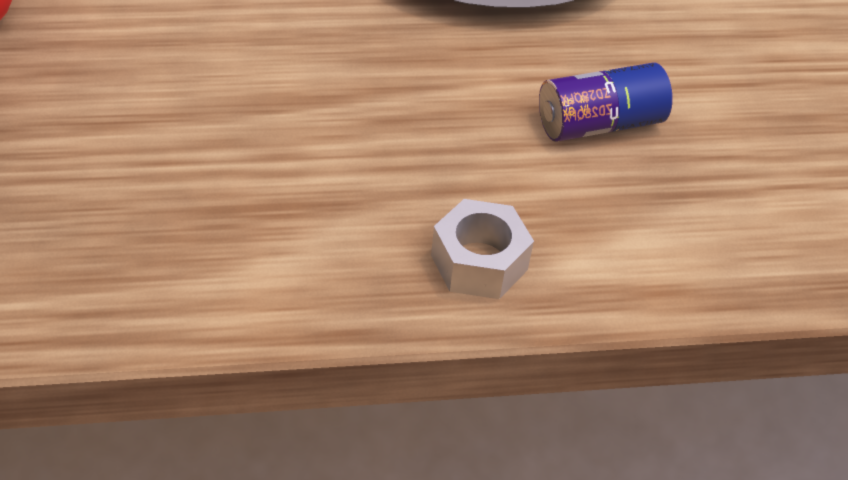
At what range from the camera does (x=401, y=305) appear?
0.383 m

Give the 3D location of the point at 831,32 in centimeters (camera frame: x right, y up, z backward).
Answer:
(19.7, 10.1, -50.9)

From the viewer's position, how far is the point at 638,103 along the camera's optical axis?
435mm

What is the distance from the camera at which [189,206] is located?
40.8 cm

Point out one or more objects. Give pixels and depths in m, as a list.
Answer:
- nut (484, 230): 0.400 m

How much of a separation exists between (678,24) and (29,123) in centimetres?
29.9

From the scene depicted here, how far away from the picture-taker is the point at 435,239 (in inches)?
15.31

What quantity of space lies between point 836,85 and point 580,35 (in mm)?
119

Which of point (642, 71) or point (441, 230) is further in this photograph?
point (642, 71)

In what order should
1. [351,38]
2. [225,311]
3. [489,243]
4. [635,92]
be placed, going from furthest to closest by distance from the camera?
[351,38]
[635,92]
[489,243]
[225,311]

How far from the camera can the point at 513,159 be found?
0.437 metres

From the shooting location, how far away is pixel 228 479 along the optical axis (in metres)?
1.004

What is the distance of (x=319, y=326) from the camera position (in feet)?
1.228

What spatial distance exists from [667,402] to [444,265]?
76.6 cm

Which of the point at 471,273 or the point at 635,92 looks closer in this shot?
the point at 471,273

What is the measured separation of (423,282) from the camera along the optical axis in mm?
391

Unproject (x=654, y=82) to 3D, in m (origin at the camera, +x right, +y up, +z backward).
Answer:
(0.096, 0.065, -0.437)

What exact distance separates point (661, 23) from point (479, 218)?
174 millimetres
